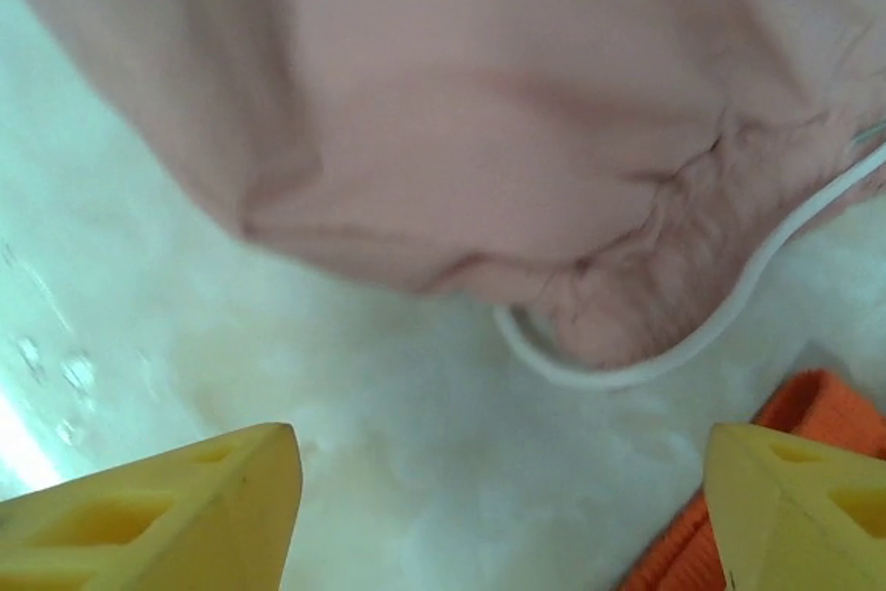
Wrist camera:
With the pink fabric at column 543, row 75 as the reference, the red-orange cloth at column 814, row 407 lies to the right in the picture.
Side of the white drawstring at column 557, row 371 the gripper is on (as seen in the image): left
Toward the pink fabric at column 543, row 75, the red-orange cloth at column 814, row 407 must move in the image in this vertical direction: up.
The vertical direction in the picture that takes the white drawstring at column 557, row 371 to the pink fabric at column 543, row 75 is up.
